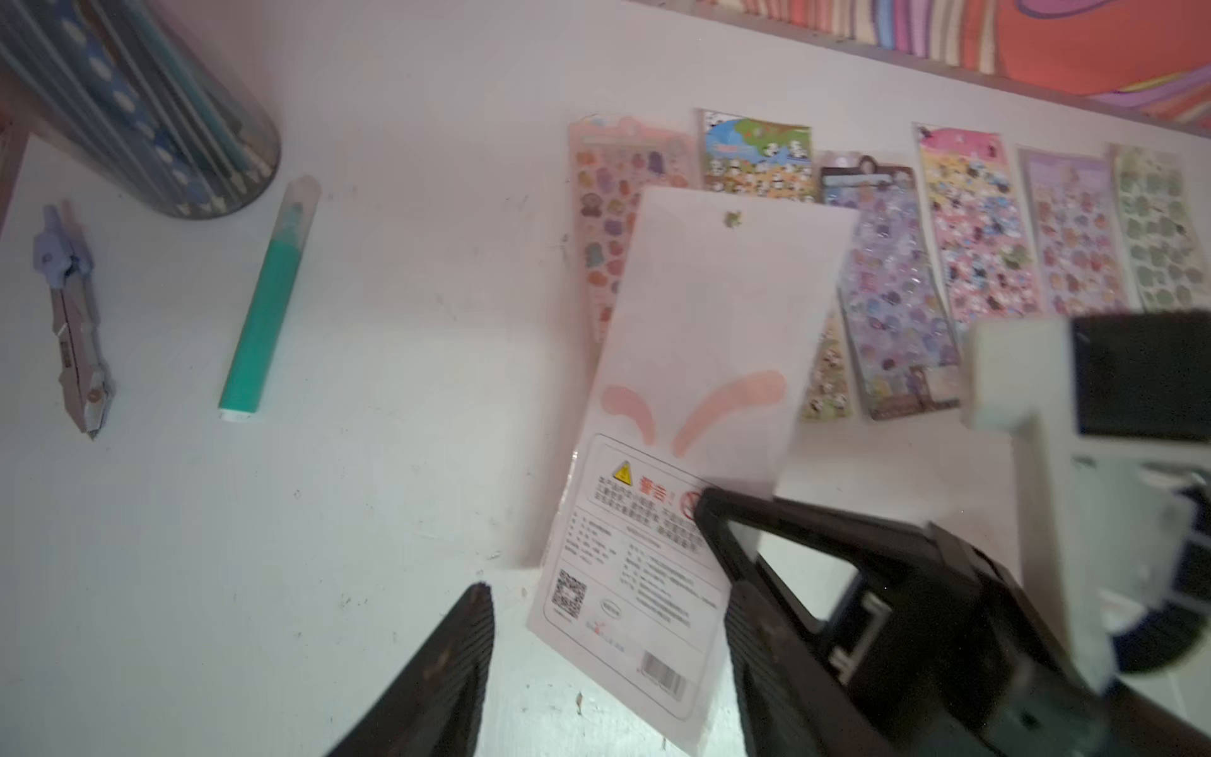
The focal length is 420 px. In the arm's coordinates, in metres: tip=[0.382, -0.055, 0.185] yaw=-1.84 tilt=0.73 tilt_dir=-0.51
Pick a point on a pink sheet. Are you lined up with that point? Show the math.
Pink sheet: at (603, 197)
Going straight down, the gripper lands at: (556, 540)
Error right in the image ≈ 0.033 m
Error up in the image ≈ 0.209 m
Image right, in the arm's axes = (cos(yaw), sin(yaw)) = (cos(-1.84), sin(-1.84)) = (-0.266, -0.964)
Image up, in the arm's axes = (-sin(yaw), cos(yaw)) = (0.964, -0.266)
Move = error right × image right + error up × image up = 0.033 × (-0.266, -0.964) + 0.209 × (0.964, -0.266) = (0.193, -0.087) m
Target = tip + move = (0.382, -0.055) + (0.193, -0.087) = (0.575, -0.142) m
Length of the move = √(0.193² + (-0.087)²) = 0.212 m
Lined up (within 0.02 m)? 0.212 ≥ 0.02, so no
